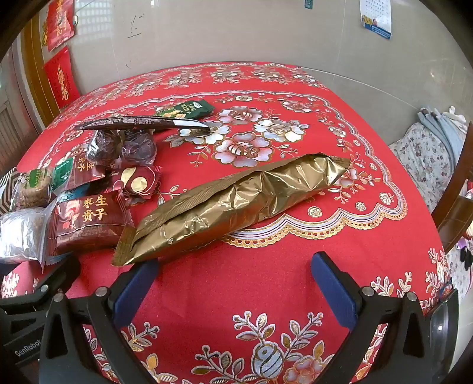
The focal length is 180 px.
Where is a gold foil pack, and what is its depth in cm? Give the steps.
Position in the image: (227, 204)
Edges: (217, 179), (238, 229)
Size in pixels = √((238 − 217)² + (229 − 179)²) = 54 px
Physical size ≈ 3.5 cm
Distance = focal length × physical size / size in pixels = 180 × 3.5 / 54 = 11.7 cm
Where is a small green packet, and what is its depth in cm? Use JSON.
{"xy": [189, 110], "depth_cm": 21.8}
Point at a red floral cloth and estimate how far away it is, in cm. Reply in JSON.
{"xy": [240, 311], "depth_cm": 9.5}
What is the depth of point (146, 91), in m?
0.314
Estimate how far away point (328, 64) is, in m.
0.459
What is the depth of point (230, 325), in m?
0.089
